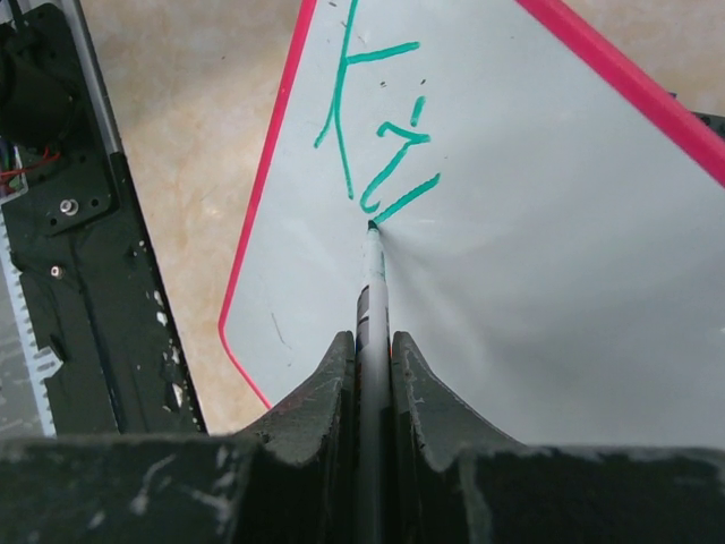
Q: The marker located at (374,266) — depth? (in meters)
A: 0.162 m.
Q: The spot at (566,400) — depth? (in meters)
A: 0.158 m.
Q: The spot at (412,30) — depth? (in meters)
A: 0.138 m.
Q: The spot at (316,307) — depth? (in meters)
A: 0.240 m.
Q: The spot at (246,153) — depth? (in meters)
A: 0.391 m.
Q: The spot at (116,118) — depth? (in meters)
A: 0.423 m.
